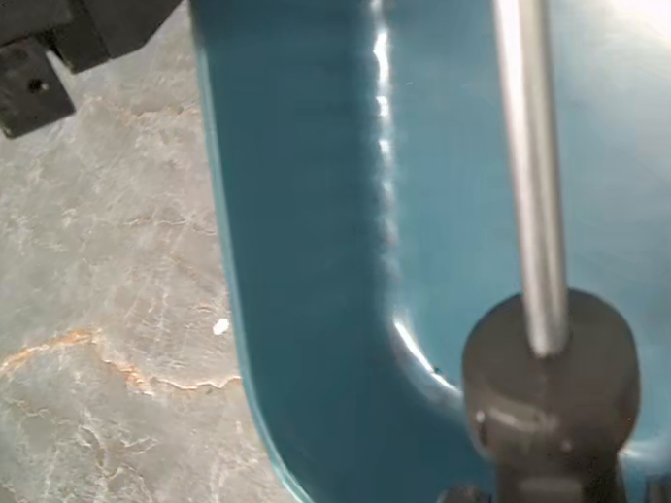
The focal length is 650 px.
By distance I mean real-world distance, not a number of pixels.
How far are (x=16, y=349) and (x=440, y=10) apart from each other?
0.314m

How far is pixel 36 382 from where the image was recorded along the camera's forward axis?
425 mm

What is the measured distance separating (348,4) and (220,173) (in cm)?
7.1

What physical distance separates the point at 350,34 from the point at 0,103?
0.379 feet

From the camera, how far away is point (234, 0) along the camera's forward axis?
22.2 cm

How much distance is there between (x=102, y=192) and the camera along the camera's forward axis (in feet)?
1.402

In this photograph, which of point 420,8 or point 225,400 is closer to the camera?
point 420,8

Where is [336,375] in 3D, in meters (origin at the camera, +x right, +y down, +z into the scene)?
(0.004, 0.041, 0.259)

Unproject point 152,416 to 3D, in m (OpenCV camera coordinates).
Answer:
(-0.078, 0.071, 0.372)

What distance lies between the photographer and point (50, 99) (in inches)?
6.60

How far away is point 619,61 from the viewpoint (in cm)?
18.3

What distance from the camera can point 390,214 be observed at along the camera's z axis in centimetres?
26.2

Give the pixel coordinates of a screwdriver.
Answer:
[554,397]

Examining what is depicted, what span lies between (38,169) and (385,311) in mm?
279

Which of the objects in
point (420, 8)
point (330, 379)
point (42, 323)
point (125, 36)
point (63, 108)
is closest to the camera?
point (63, 108)

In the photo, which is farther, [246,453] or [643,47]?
[246,453]

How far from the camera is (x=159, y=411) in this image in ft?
1.217

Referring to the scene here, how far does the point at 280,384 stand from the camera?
0.820 ft
